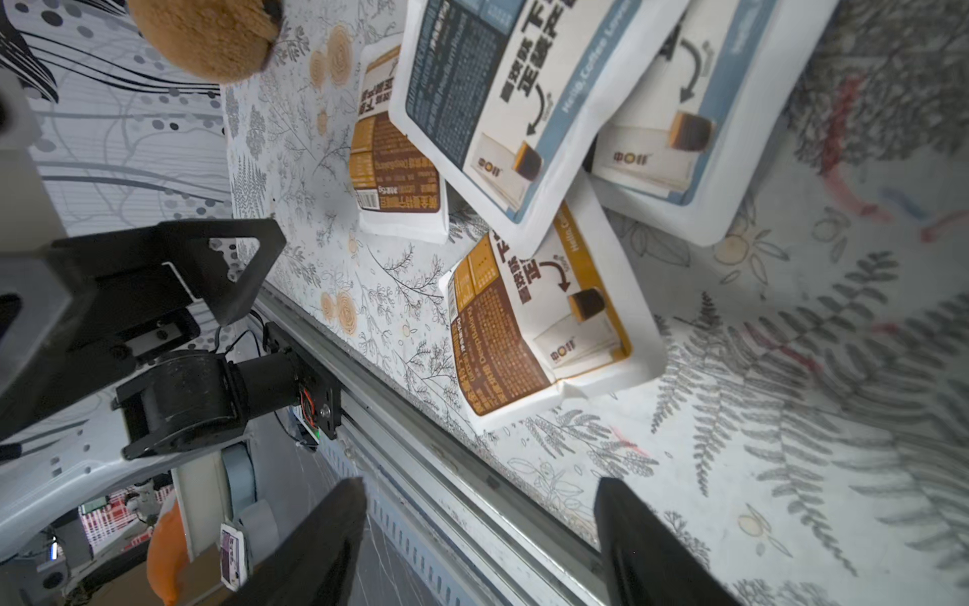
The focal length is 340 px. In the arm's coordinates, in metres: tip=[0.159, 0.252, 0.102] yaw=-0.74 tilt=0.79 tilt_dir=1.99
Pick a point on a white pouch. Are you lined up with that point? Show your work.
White pouch: at (516, 74)
Spot straight below the gripper: (612, 391)
Error right in the picture ≈ -0.032 m
Error up in the picture ≈ 0.126 m
Picture right, in the arm's axes = (cos(yaw), sin(yaw)) = (cos(-0.74), sin(-0.74)) = (0.738, -0.674)
Picture up, in the arm's axes = (-sin(yaw), cos(yaw)) = (0.674, 0.738)
Move = error right · picture right + error up · picture up = -0.032 · (0.738, -0.674) + 0.126 · (0.674, 0.738) = (0.061, 0.115) m
New position = tip + move = (0.159, 0.252) + (0.061, 0.115) = (0.220, 0.367) m
Length of the move = √(0.061² + 0.115²) = 0.130 m
Lined up (within 0.02 m)? 0.130 ≥ 0.02, so no
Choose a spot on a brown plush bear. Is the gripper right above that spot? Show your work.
Brown plush bear: at (213, 36)
Spot straight below the gripper: (612, 391)
Error right in the picture ≈ -0.348 m
Error up in the picture ≈ 0.231 m
Picture right, in the arm's axes = (cos(yaw), sin(yaw)) = (cos(-0.74), sin(-0.74)) = (0.738, -0.674)
Picture up, in the arm's axes = (-sin(yaw), cos(yaw)) = (0.674, 0.738)
Move = error right · picture right + error up · picture up = -0.348 · (0.738, -0.674) + 0.231 · (0.674, 0.738) = (-0.101, 0.405) m
New position = tip + move = (0.159, 0.252) + (-0.101, 0.405) = (0.058, 0.657) m
Length of the move = √((-0.101)² + 0.405²) = 0.417 m
Lined up (within 0.02 m)? 0.417 ≥ 0.02, so no
